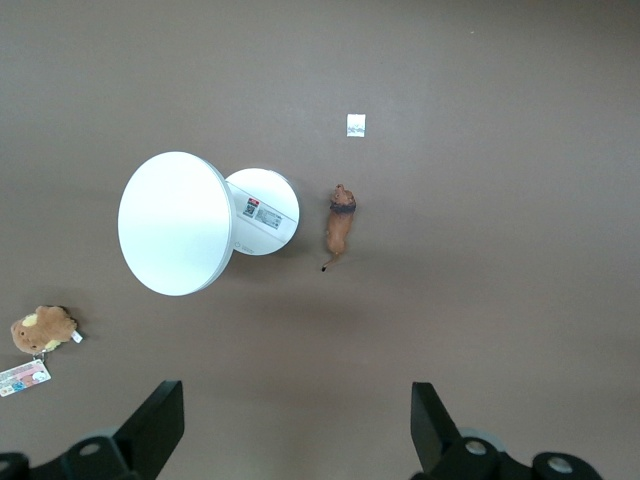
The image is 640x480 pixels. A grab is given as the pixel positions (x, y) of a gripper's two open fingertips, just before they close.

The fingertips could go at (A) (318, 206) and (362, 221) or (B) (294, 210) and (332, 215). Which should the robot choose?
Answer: A

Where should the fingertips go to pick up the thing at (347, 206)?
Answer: [[321, 217], [358, 223]]

